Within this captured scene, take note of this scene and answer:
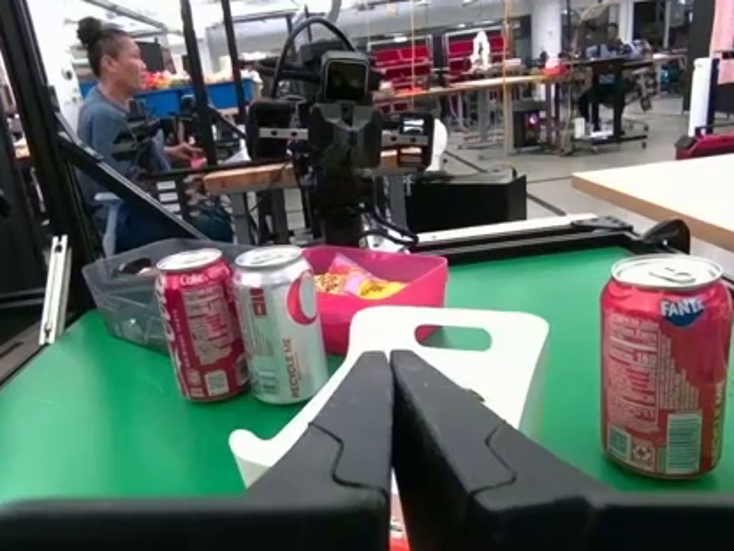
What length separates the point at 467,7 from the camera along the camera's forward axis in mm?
4766

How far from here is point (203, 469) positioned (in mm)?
397

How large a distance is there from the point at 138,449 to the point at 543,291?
0.450m

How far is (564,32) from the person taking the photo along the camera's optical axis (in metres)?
4.820

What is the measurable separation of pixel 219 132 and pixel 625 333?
2.075 m

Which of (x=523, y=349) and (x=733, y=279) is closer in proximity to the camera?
(x=523, y=349)

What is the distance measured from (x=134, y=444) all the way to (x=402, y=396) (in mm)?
413

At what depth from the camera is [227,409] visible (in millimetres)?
469

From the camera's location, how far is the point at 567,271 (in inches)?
27.52

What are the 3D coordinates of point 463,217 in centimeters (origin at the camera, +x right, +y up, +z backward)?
(45.4, 27.5, -277.3)

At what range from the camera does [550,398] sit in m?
0.443

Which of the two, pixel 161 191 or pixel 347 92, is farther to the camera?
pixel 161 191

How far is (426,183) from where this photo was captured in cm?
281.4

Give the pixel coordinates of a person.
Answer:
(118, 80)

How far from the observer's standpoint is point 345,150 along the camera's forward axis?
0.530 metres

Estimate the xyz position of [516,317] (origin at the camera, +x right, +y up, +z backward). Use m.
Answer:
(0.100, -0.029, -0.394)

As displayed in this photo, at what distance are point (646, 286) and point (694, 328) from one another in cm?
3.1

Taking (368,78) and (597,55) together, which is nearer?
(368,78)
